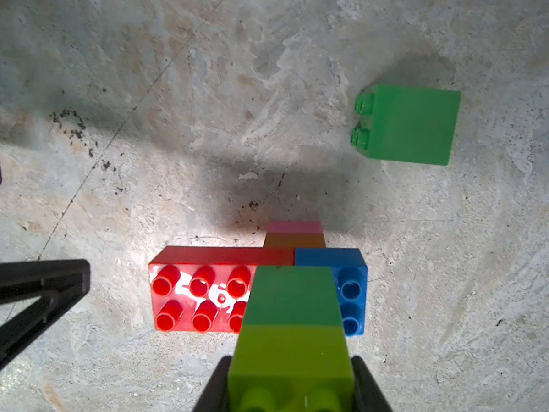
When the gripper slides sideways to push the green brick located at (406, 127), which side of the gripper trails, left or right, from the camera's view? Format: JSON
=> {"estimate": "left"}
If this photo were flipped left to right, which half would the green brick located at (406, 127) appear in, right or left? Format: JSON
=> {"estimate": "left"}
